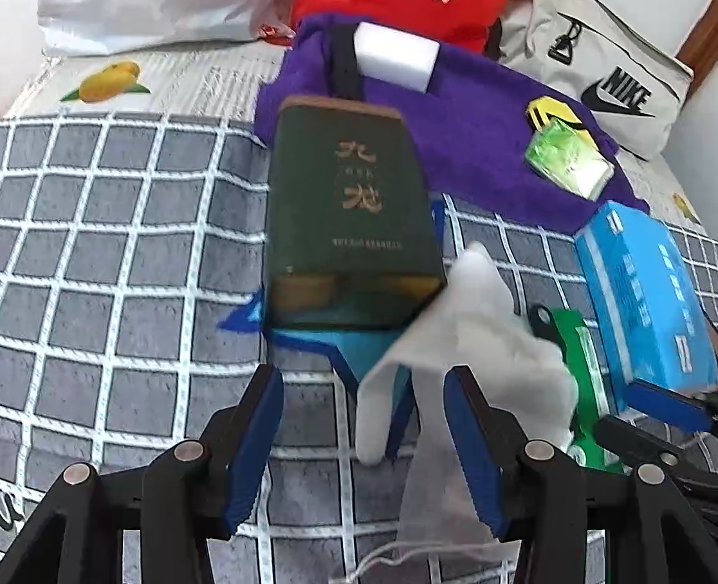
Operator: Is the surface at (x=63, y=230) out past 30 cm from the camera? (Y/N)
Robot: N
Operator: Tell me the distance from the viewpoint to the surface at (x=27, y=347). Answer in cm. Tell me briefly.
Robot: The surface at (x=27, y=347) appears at a camera distance of 15.5 cm.
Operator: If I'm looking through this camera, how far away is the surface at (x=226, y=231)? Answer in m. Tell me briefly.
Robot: The estimated depth of the surface at (x=226, y=231) from the camera is 0.216 m.
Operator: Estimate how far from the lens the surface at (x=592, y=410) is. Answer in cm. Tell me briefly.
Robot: Relative to the camera, the surface at (x=592, y=410) sits at a depth of 21.5 cm.
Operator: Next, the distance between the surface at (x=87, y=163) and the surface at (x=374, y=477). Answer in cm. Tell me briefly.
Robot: Going straight from the surface at (x=87, y=163) to the surface at (x=374, y=477) covers 25.4 cm.
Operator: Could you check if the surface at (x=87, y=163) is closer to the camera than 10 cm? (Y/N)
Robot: N
